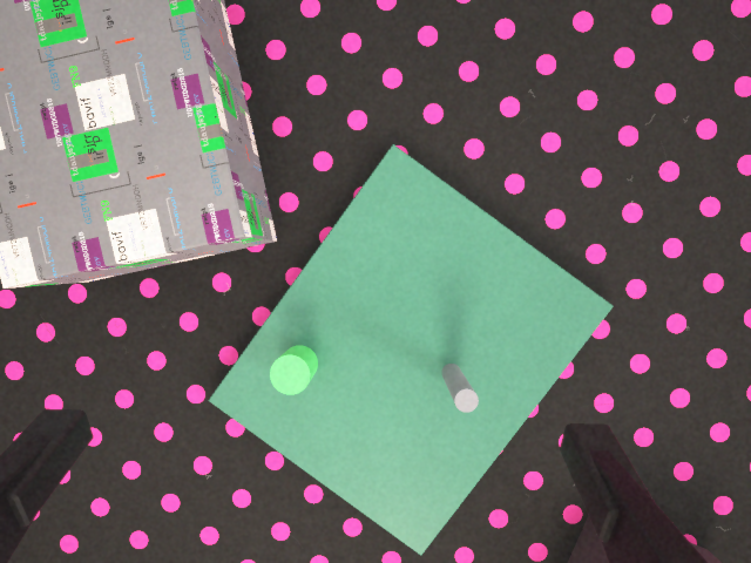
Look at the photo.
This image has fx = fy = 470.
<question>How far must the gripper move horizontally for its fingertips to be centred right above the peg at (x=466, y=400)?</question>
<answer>5 centimetres</answer>
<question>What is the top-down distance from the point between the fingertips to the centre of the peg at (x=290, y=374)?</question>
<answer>3 centimetres</answer>
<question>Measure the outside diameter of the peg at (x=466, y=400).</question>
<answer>1 centimetre</answer>
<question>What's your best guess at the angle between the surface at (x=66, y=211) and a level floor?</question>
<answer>0 deg</answer>
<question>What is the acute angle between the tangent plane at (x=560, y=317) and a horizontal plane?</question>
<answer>0 deg</answer>
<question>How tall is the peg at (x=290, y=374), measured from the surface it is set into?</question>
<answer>2 centimetres</answer>
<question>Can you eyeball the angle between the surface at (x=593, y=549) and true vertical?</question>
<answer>0 deg</answer>
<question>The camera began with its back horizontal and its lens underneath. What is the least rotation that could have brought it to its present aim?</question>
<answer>3 deg</answer>
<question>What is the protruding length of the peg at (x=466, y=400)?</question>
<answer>4 centimetres</answer>
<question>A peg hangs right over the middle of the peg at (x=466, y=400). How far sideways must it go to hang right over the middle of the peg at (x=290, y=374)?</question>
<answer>7 centimetres</answer>
